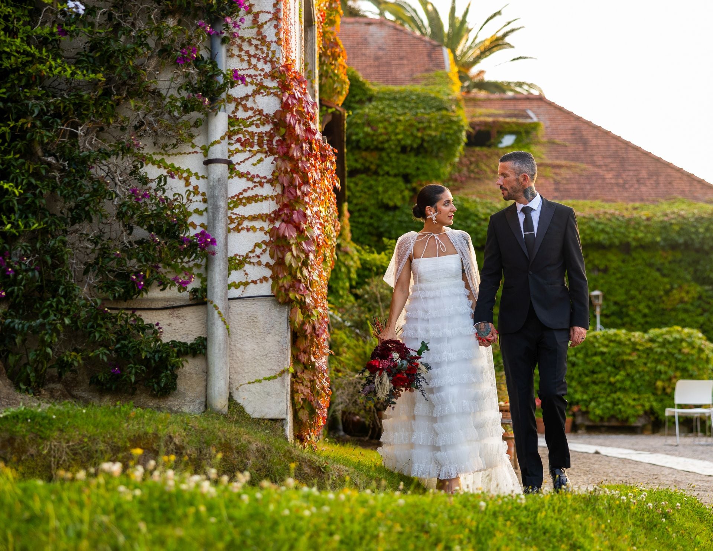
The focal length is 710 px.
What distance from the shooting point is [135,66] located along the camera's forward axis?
521cm

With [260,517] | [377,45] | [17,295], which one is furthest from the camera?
[377,45]

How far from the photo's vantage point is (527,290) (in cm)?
501

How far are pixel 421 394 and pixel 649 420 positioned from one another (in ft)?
35.1

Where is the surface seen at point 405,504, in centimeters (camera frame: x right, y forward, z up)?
(23, 333, -107)

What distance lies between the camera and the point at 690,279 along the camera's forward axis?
16.6 meters

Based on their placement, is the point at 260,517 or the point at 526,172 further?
the point at 526,172

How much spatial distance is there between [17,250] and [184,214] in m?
1.15

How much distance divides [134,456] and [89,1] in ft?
11.3

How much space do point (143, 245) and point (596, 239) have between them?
1357 cm

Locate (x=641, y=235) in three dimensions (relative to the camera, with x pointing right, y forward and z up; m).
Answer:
(6.64, 16.66, 0.93)

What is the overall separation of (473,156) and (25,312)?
16.9 meters

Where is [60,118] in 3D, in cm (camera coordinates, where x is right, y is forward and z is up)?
(-210, 507, 111)

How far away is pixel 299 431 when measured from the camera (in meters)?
5.67

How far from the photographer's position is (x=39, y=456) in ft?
12.7

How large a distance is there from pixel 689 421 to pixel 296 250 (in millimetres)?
11889

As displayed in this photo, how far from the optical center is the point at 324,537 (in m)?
2.73

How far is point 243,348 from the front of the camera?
209 inches

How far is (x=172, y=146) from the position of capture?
17.8 feet

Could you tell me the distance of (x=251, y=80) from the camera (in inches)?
216

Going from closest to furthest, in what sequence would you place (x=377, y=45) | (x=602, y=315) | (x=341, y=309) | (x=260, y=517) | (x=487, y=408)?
(x=260, y=517), (x=487, y=408), (x=341, y=309), (x=602, y=315), (x=377, y=45)

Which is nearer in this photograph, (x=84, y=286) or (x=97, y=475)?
(x=97, y=475)

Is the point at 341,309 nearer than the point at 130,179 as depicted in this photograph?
No
